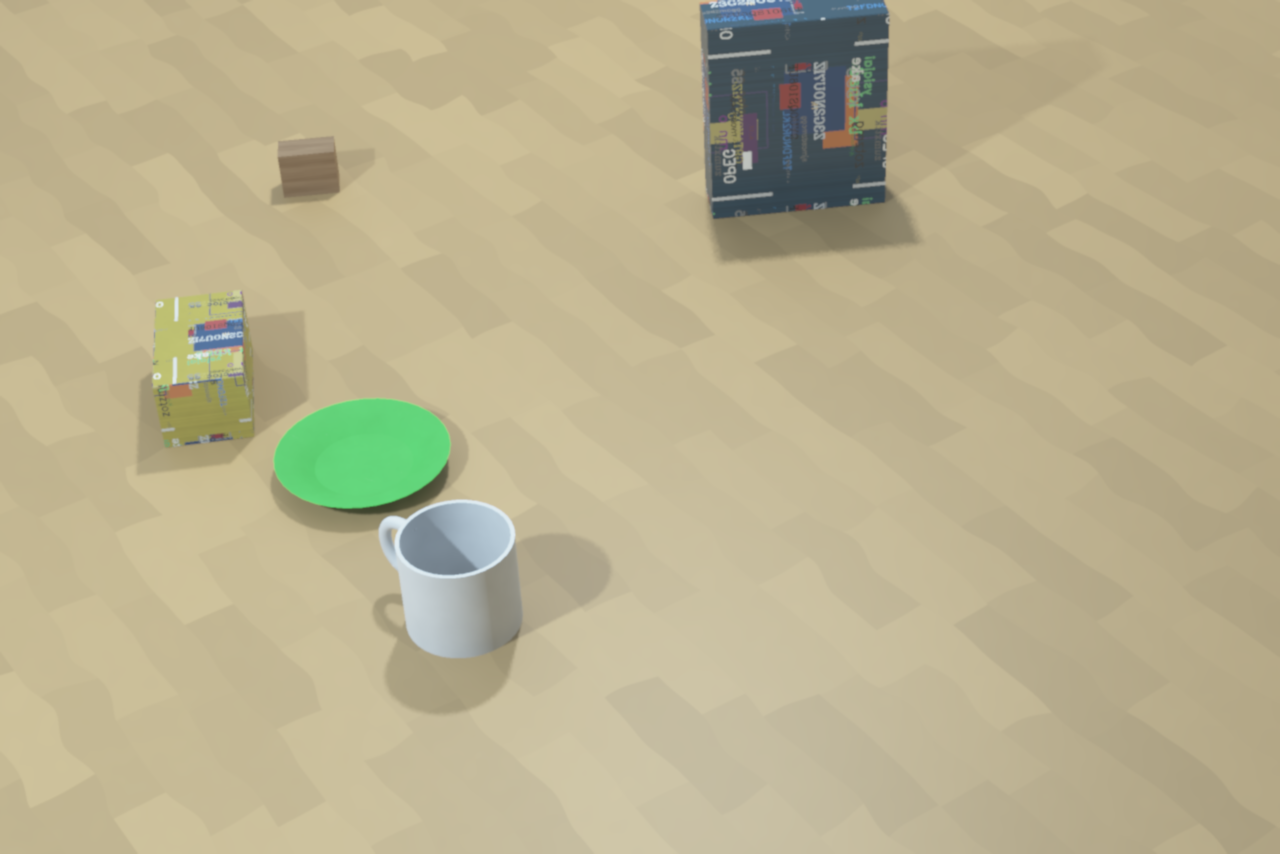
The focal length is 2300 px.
The mug has a width of 9 centimeters.
Depth comparison of the box at (794, 104) and the mug: the farther is the box.
The camera is separated from the block at (308, 166) by 228 centimeters.
The width of the block at (308, 166) is 6 centimeters.
